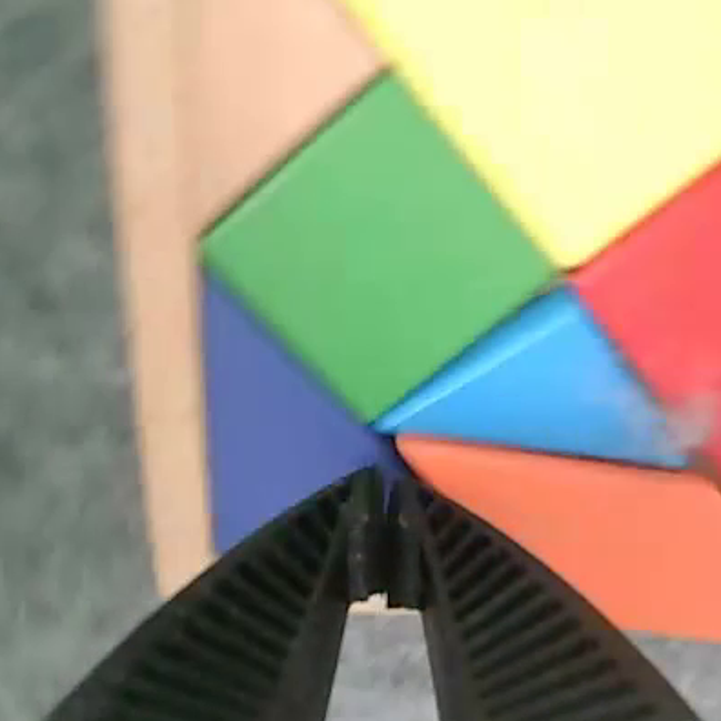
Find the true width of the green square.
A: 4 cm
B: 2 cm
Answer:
A
